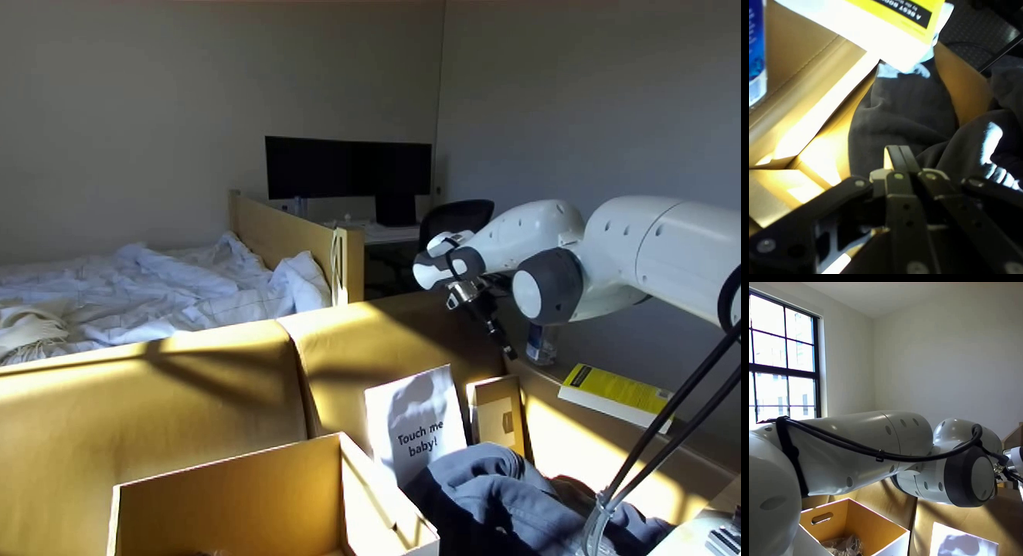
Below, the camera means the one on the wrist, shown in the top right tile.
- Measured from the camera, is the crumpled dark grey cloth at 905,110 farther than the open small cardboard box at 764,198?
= Yep.
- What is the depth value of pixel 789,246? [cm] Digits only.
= 8.3
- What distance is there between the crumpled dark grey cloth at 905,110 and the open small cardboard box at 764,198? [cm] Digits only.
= 32.3
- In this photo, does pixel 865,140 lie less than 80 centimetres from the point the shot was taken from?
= Yep.
